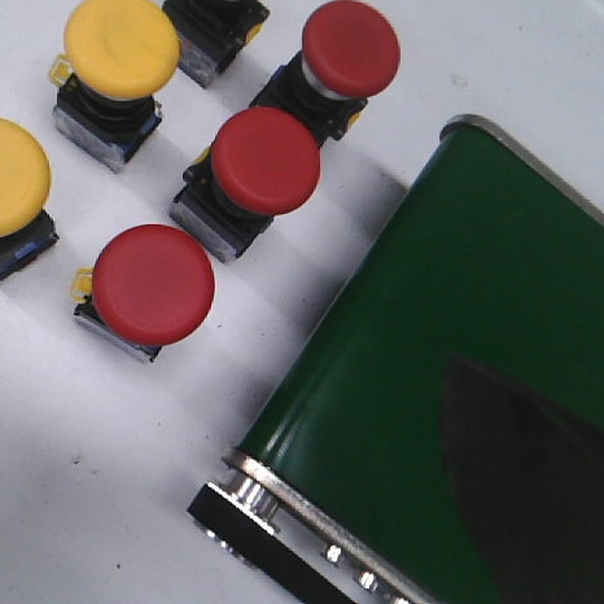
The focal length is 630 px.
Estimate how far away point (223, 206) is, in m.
0.23
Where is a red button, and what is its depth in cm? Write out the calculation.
Pixel: (153, 280)
Edges: (110, 242), (195, 327)
Size in pixels = √((195 - 110)² + (327 - 242)²) = 120 px
True size ≈ 3.7 cm
Distance = focal length × true size / size in pixels = 630 × 3.7 / 120 = 19.4 cm
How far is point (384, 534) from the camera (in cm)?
20.1
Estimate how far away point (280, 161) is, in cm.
21.3
